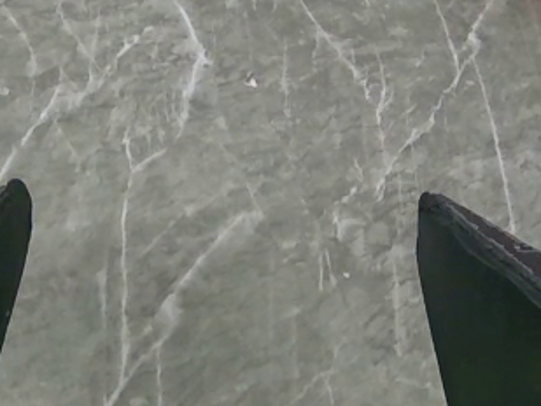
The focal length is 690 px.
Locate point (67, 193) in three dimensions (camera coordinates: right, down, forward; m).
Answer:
(-0.126, -0.006, 0.424)

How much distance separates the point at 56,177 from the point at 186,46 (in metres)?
0.15

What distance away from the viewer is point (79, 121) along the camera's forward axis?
1.474ft

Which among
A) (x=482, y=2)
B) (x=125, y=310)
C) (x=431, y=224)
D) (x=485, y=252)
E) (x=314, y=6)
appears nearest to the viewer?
(x=485, y=252)

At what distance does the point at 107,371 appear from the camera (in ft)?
1.27

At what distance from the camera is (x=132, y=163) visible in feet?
1.47

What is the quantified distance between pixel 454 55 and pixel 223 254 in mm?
297

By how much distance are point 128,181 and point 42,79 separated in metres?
0.09

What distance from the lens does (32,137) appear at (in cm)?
43.3

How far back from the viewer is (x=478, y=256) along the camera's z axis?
112 millimetres

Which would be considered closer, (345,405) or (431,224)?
(431,224)

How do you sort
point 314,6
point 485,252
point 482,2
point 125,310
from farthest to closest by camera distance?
point 482,2 → point 314,6 → point 125,310 → point 485,252

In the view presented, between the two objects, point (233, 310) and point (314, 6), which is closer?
point (233, 310)

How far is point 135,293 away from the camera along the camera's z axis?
1.348 feet

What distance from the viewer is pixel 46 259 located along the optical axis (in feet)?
1.32

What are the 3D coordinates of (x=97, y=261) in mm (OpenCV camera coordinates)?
(-104, 34, 412)

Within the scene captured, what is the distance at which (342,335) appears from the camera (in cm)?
44.3

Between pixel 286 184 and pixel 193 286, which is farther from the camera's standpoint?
pixel 286 184

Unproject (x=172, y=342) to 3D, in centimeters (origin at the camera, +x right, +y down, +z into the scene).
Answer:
(-5.7, 7.9, 40.6)

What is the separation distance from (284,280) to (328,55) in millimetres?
202

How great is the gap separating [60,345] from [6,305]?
25.9cm

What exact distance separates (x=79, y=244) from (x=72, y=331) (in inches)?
2.07

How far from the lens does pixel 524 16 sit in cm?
65.8
